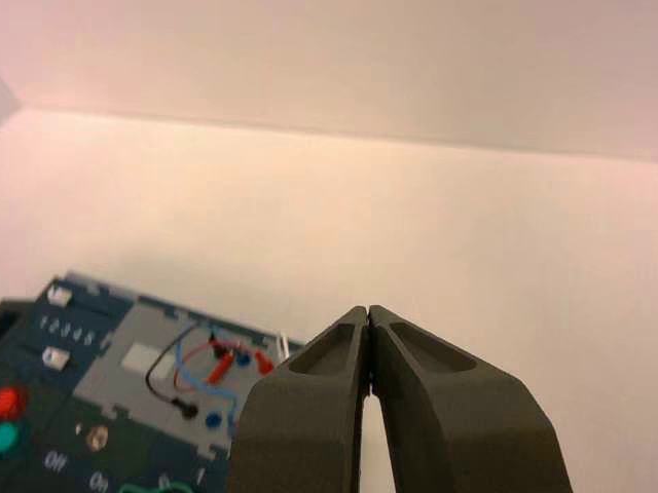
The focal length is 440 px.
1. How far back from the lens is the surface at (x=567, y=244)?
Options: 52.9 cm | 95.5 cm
52.9 cm
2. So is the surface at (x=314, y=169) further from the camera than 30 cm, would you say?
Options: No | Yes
Yes
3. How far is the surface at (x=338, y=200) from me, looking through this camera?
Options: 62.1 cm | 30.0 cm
62.1 cm
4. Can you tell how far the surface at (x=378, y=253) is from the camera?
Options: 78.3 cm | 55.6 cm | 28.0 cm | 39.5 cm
55.6 cm
